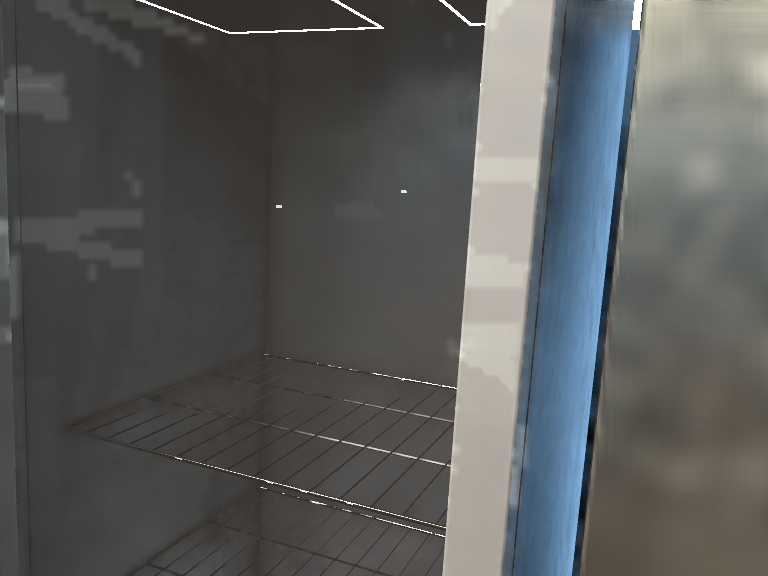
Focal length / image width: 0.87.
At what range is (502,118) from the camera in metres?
0.47

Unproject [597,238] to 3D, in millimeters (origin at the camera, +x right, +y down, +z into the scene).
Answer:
(279, -65, 882)

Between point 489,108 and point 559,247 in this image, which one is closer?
point 489,108

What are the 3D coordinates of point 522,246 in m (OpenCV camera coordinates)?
(0.098, -0.029, 0.477)

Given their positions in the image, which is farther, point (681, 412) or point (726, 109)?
point (681, 412)

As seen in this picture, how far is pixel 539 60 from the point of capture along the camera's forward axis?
457 millimetres

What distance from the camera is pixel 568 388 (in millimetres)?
774

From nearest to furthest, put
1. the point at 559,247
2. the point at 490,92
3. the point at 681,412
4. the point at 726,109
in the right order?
the point at 726,109 → the point at 681,412 → the point at 490,92 → the point at 559,247

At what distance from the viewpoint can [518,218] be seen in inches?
18.74

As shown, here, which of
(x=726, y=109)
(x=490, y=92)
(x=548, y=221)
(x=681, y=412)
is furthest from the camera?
(x=548, y=221)

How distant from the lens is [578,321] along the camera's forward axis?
0.79 metres

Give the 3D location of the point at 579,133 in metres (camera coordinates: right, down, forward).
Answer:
(0.179, -0.142, 0.620)

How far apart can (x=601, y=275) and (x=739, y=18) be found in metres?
0.63

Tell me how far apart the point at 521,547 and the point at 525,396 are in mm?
158

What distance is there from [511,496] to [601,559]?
0.248 ft

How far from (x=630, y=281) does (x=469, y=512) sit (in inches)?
8.49

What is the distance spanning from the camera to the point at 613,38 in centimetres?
78.7

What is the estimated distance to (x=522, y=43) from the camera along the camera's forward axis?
1.510ft

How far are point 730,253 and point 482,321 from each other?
6.63 inches

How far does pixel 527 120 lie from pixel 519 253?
92 millimetres

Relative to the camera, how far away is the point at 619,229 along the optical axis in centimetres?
43.6

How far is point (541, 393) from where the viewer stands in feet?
1.93

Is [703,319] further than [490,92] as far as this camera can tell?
No
